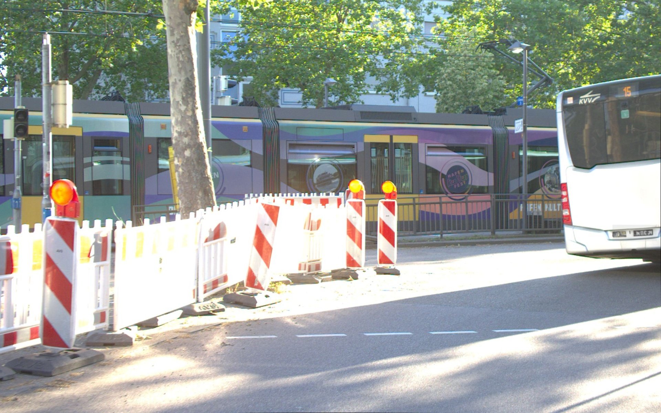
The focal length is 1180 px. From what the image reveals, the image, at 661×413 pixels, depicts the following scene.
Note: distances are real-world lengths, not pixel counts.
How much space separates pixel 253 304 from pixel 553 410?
5.93 metres

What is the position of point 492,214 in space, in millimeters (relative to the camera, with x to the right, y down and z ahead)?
(4192, 304, 30188)

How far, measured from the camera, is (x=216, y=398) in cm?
839

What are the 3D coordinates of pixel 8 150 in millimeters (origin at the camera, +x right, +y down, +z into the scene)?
(-6492, -1048, 23979)

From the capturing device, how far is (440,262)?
22.2 metres

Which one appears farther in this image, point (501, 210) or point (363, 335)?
point (501, 210)

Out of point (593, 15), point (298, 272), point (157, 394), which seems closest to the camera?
point (157, 394)

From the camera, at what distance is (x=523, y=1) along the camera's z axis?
50375mm

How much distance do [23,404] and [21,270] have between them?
1.51 meters

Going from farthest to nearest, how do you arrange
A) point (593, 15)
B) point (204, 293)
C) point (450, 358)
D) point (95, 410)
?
point (593, 15) → point (204, 293) → point (450, 358) → point (95, 410)

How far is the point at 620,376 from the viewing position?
9.68 meters

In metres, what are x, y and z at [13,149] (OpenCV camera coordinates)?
(-6.42, -1.06, 24.06)

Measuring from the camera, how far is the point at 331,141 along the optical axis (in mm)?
28130

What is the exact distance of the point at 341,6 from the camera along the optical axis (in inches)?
1886

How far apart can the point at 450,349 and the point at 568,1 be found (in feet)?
157

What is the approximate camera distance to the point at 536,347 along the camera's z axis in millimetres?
11220

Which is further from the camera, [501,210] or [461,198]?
[461,198]

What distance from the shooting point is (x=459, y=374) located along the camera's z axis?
31.4ft

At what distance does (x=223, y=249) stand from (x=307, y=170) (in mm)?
14724

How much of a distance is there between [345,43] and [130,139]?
23.1 meters

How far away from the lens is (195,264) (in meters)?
12.4

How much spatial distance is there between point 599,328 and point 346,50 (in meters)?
35.2

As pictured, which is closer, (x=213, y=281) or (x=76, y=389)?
(x=76, y=389)
